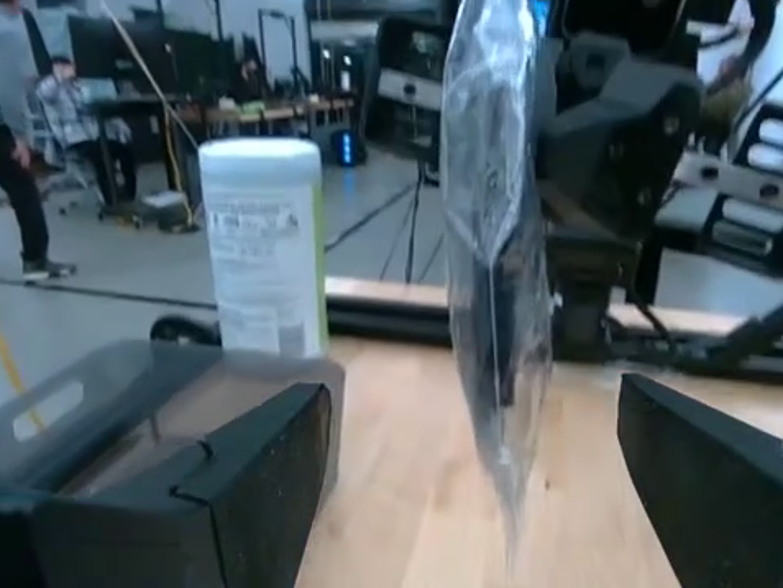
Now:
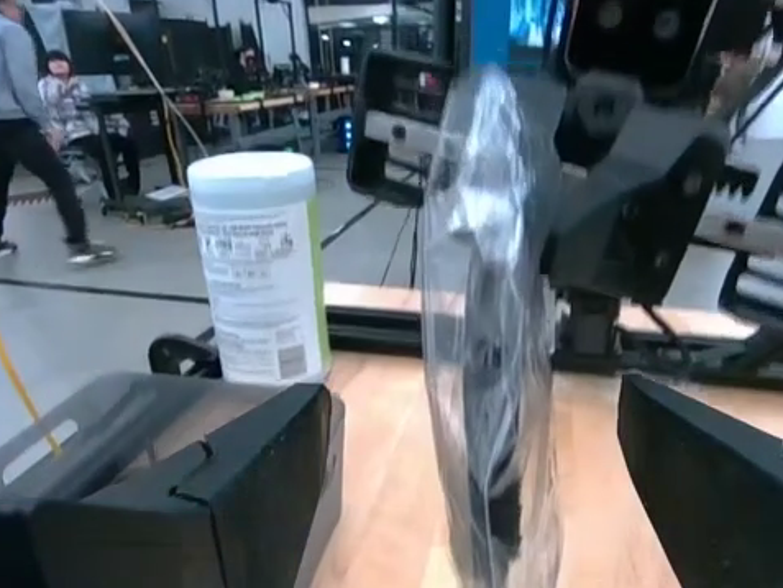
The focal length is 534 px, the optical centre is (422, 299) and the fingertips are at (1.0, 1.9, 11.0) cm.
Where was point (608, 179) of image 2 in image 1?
[597, 111]
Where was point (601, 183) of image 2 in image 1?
[591, 113]
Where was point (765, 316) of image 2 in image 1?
[739, 257]
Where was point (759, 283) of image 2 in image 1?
[733, 230]
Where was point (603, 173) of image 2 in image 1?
[592, 107]
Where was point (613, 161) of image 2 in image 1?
[601, 99]
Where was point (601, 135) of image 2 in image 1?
[591, 87]
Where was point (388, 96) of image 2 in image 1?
[401, 56]
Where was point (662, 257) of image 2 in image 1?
[644, 193]
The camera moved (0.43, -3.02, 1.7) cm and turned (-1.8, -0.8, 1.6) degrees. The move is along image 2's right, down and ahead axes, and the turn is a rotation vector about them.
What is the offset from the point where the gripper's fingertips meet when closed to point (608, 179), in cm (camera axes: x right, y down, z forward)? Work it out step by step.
In image 1: (597, 111)
Lens distortion: small
Corrected for the turn = (597, 111) rotated by (1.8, 0.8, -1.6) degrees = (602, 86)
Shift in y = 86 - 179 = -93 px
Pixels from centre = 86 - 299 = -213 px
Depth = (focal length * move down - pixels from centre * move ahead) / shift = (534 * (-3.02) - (-213) * 1.7) / (-93) = (-1612.68 - (-362.1)) / (-93) = -1250.58 / (-93) = 13.4 cm
Right of the camera = (x - centre x) * depth / focal length = (608 - 422) * 13.4 / 534 = 4.7 cm
Down from the camera = (y - centre y) * depth / focal length = (179 - 299) * 13.4 / 534 = -3.0 cm
From the fingertips = (right, down, depth) - fingertips = (4.7, -3.0, 13.4) - (1.0, 1.9, 11.0) = (3.7, -4.9, 2.4) cm
Between the fingers? no
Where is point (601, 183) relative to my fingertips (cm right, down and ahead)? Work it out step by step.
In image 1: (591, 113)
Lens distortion: small
Corrected for the turn = (591, 113) rotated by (1.8, 0.8, -1.6) degrees = (596, 88)
Shift in y = 88 - 183 = -95 px
Pixels from centre = 88 - 299 = -211 px
Depth = (focal length * move down - pixels from centre * move ahead) / shift = (534 * (-3.02) - (-211) * 1.7) / (-95) = (-1612.68 - (-358.7)) / (-95) = -1253.98 / (-95) = 13.2 cm
Right of the camera = (x - centre x) * depth / focal length = (601 - 422) * 13.2 / 534 = 4.4 cm
Down from the camera = (y - centre y) * depth / focal length = (183 - 299) * 13.2 / 534 = -2.9 cm
From the fingertips = (right, down, depth) - fingertips = (4.4, -2.9, 13.2) - (1.0, 1.9, 11.0) = (3.4, -4.8, 2.2) cm
Between the fingers? no
